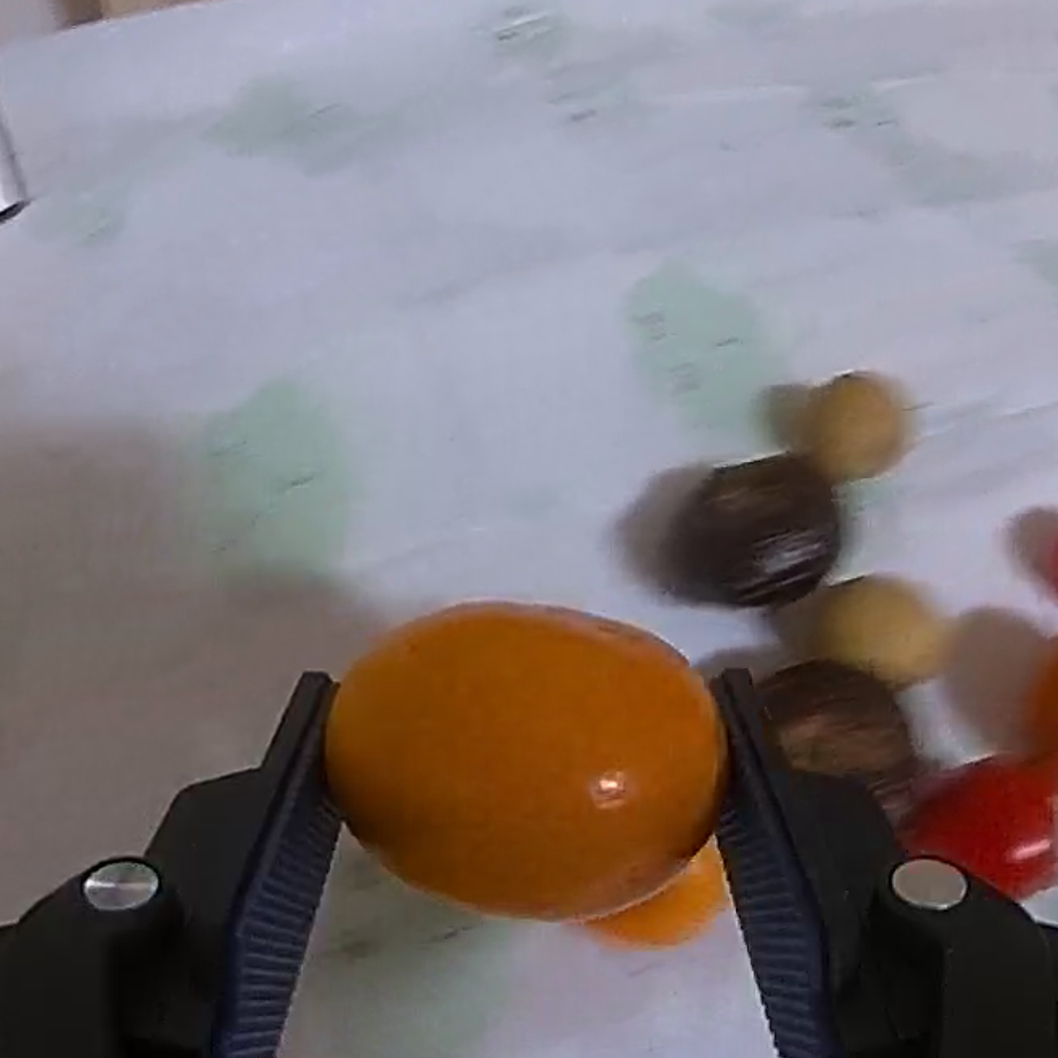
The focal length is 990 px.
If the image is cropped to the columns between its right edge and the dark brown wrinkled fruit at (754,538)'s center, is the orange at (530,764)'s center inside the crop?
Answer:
No.
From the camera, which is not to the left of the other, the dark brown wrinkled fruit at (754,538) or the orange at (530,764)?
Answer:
The dark brown wrinkled fruit.
